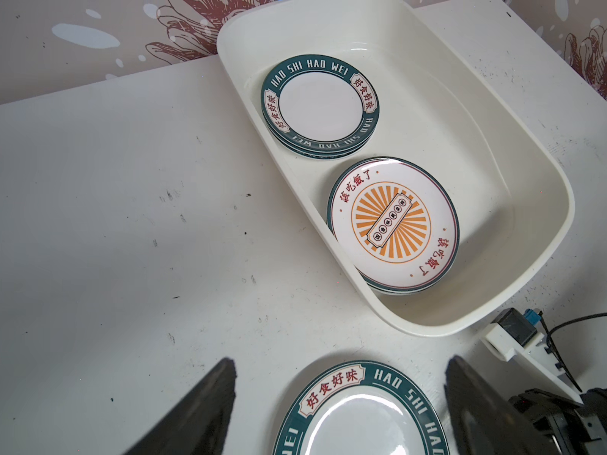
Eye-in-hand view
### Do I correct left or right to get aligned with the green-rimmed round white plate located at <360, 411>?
Right

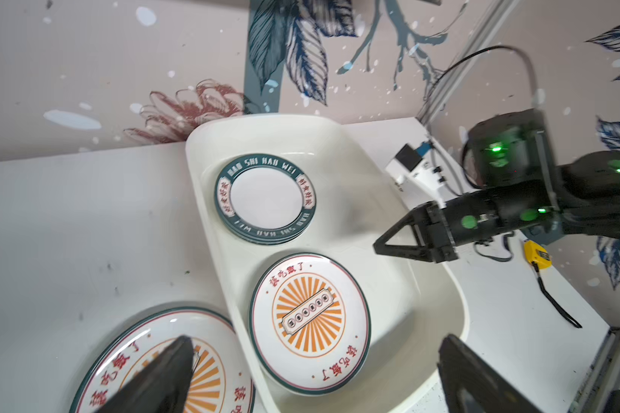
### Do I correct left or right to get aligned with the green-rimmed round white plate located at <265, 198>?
Left

